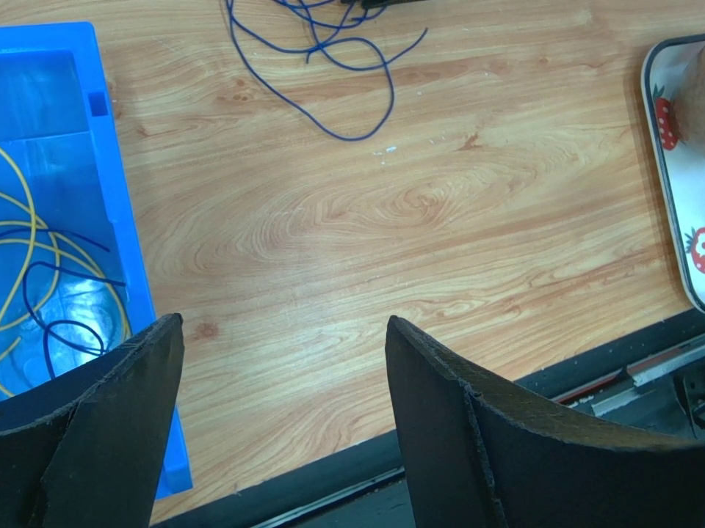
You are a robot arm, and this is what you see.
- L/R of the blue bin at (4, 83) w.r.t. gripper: Left
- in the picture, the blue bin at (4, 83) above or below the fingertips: Above
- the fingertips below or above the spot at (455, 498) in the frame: Above
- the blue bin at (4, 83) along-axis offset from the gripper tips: 126 mm
